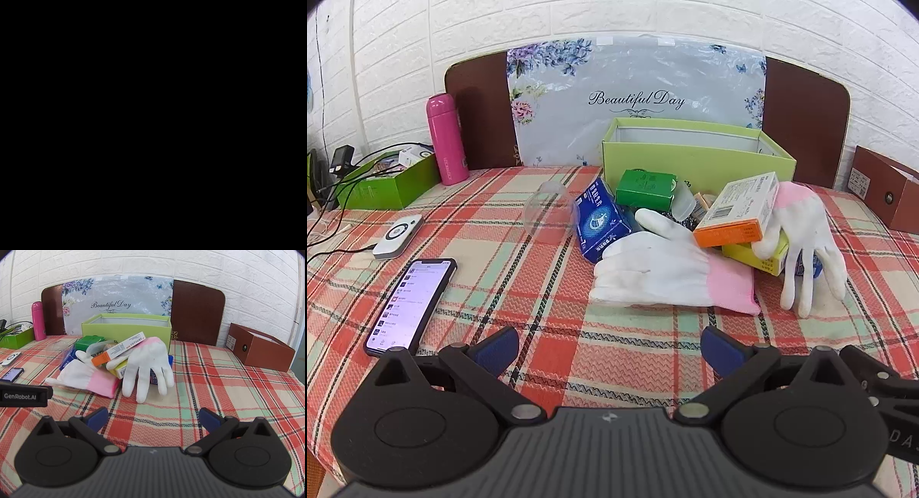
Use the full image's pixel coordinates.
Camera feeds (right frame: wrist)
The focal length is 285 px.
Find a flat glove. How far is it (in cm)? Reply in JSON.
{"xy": [662, 272], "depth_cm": 23.4}
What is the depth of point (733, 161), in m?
0.341
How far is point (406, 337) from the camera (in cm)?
21.1
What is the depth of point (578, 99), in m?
0.463
